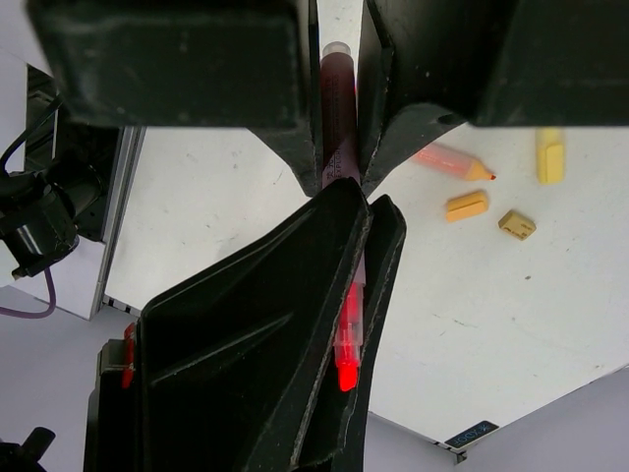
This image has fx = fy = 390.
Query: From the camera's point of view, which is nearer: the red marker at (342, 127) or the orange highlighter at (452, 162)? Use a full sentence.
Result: Of the red marker at (342, 127) and the orange highlighter at (452, 162), nearest the camera position is the red marker.
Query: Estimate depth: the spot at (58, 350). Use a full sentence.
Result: The scene depth at the spot at (58, 350) is 59.3cm.
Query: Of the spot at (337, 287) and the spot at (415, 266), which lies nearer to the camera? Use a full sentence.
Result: Between the spot at (337, 287) and the spot at (415, 266), the one closer to the camera is the spot at (337, 287).
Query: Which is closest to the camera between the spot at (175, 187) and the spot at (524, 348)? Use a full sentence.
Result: Between the spot at (175, 187) and the spot at (524, 348), the one that comes first in depth is the spot at (175, 187).
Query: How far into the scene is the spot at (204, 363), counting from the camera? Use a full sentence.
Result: Relative to the camera, the spot at (204, 363) sits at a depth of 10.5cm.
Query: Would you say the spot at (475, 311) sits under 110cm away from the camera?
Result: Yes.
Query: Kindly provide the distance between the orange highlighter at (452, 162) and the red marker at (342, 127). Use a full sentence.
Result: From the orange highlighter at (452, 162) to the red marker at (342, 127) it is 30.3cm.
